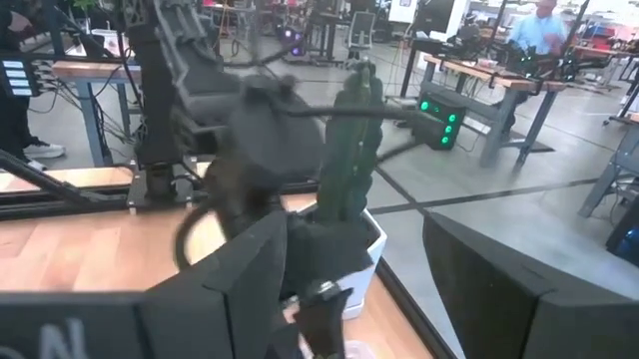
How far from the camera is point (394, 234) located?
2106 millimetres

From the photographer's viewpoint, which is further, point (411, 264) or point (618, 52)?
point (618, 52)

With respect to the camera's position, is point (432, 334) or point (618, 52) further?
point (618, 52)

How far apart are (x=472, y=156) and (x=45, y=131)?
12.988 feet

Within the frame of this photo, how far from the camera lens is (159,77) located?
1.650 ft

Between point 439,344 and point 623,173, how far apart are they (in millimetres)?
2908

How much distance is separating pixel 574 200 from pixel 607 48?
2.059 meters

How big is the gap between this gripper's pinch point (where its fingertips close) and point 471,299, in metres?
0.042

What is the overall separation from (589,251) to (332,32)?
3999 mm

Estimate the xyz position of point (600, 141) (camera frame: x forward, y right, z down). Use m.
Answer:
(4.187, 3.676, -0.483)

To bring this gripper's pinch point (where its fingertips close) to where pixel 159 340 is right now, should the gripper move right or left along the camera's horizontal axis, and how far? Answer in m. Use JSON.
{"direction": "left", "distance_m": 0.030}

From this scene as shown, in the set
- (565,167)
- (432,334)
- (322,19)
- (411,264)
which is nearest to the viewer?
(432,334)

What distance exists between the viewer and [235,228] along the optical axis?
24.8 cm

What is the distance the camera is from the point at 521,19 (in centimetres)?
302.2

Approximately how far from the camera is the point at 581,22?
2.875 meters

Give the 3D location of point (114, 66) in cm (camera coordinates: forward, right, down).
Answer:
(165.1, -104.2, -57.4)

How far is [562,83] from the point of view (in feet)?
10.361

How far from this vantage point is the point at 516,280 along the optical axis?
0.208 ft

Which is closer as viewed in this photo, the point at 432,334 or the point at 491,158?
the point at 432,334

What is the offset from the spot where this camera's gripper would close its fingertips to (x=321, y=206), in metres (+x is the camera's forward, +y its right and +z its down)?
(0.317, -0.005, 0.019)

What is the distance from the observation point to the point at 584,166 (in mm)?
3579

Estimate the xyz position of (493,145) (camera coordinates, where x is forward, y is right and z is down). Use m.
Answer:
(3.224, 1.753, -0.331)

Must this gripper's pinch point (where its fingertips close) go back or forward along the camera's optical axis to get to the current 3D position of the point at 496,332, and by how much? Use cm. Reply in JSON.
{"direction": "back", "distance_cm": 4.0}

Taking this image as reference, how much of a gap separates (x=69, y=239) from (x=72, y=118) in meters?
2.963

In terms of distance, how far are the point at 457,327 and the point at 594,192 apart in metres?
3.291

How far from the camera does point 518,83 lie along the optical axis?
9.374 feet

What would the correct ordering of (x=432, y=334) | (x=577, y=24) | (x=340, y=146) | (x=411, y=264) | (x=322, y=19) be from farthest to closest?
(x=322, y=19)
(x=577, y=24)
(x=411, y=264)
(x=432, y=334)
(x=340, y=146)
